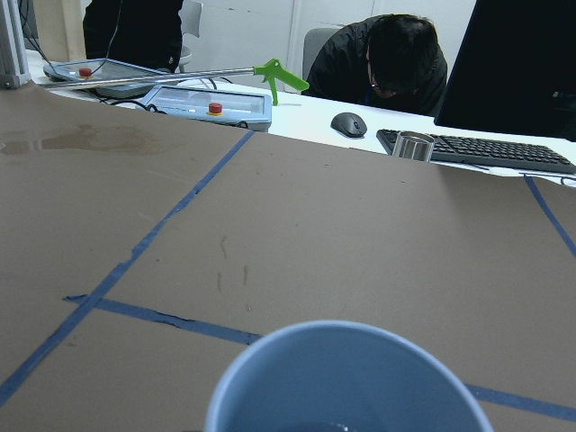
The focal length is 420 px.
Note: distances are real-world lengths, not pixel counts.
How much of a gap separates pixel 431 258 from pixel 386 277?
61mm

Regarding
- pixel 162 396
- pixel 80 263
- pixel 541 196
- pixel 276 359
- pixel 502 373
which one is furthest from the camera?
pixel 541 196

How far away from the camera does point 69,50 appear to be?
1287 millimetres

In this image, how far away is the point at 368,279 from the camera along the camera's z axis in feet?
1.13

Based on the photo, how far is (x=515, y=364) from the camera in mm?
282

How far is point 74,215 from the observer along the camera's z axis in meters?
0.38

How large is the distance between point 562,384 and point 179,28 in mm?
1797

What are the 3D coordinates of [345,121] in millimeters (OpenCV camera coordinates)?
(136, -225, 1011)

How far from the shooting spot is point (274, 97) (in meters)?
1.14

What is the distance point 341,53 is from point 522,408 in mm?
1291

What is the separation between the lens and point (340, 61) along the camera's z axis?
4.498 ft

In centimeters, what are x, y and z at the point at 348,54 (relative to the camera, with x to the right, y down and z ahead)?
(19.6, -52.6, 136.5)

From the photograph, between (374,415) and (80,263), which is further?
(80,263)

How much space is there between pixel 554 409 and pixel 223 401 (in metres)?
0.22

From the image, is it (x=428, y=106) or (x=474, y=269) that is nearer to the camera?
(x=474, y=269)

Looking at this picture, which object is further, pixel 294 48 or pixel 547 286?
pixel 294 48

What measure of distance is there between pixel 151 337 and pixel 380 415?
0.514ft

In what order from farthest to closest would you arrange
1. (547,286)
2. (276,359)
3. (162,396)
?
(547,286)
(162,396)
(276,359)

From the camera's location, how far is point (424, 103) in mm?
1381

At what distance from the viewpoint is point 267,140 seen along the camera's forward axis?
601 millimetres

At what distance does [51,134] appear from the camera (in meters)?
0.53

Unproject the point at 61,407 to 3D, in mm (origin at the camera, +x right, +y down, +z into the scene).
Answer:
(-119, 101, 217)

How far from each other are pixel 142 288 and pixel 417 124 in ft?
3.30
